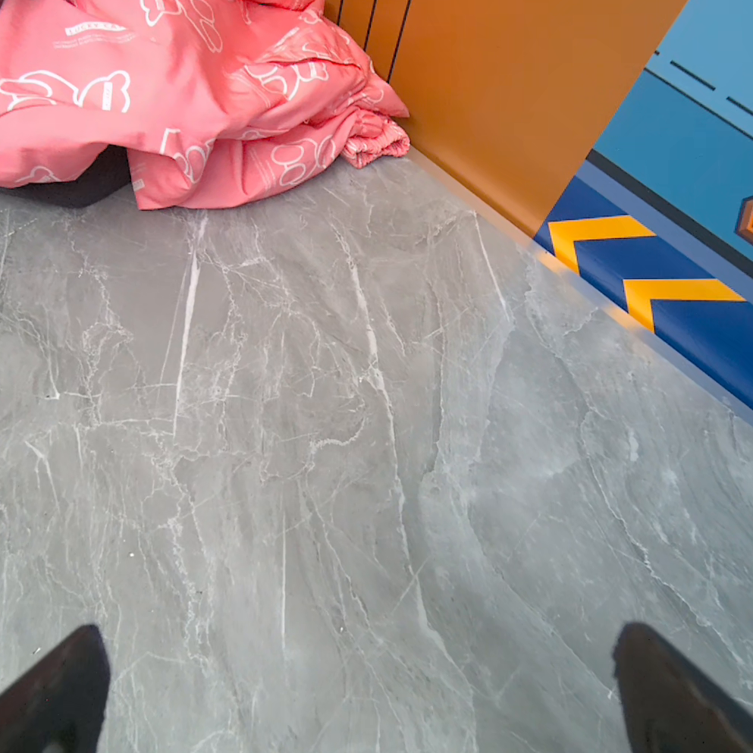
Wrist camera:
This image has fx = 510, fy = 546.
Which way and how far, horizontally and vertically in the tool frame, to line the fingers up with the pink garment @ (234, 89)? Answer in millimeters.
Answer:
83 mm left, then 82 mm up
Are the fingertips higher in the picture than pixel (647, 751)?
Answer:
yes
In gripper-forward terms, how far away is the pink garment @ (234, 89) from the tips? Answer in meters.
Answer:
about 0.334 m
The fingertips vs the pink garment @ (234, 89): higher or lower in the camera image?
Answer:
lower
